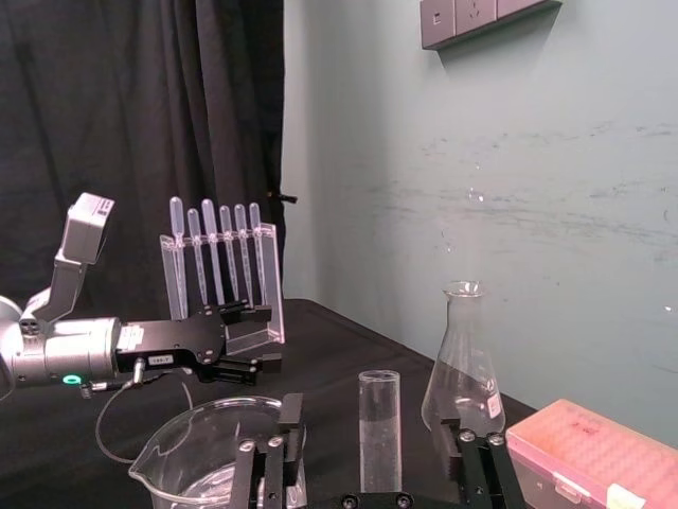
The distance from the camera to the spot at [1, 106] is ninety-eight centimetres.
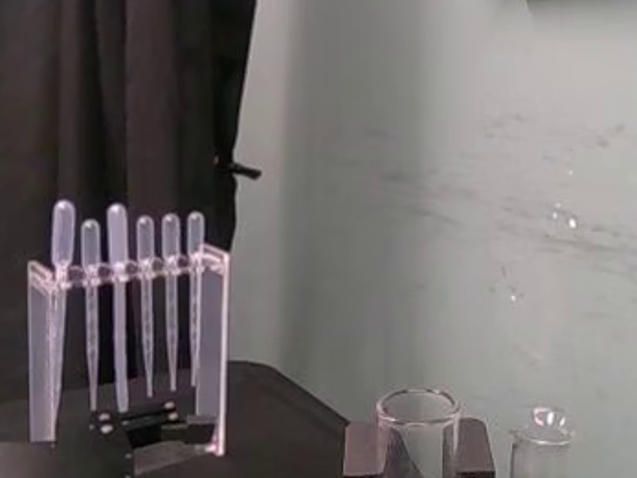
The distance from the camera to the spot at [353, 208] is one hundred twenty-four centimetres.
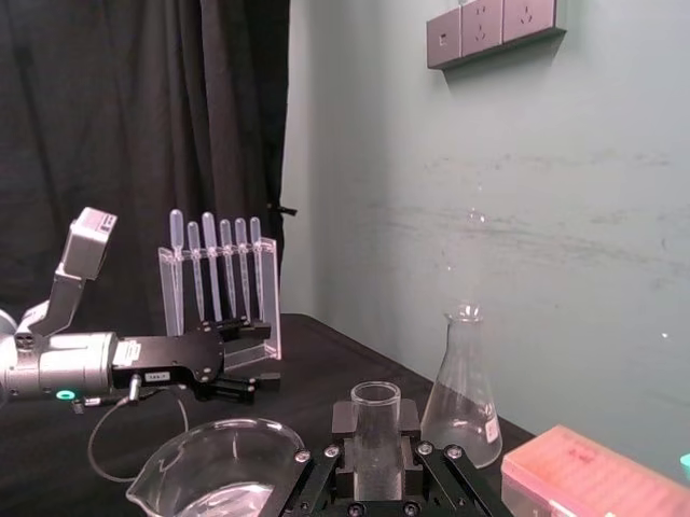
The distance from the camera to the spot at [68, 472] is forty-two centimetres.
